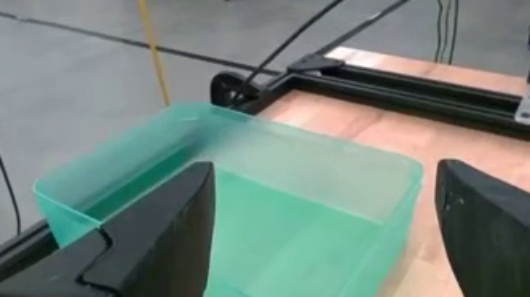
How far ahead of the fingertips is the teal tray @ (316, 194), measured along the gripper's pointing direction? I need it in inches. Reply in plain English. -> The teal tray: 12.6 inches.
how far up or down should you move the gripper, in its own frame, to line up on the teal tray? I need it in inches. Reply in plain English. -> Approximately 7.8 inches down.
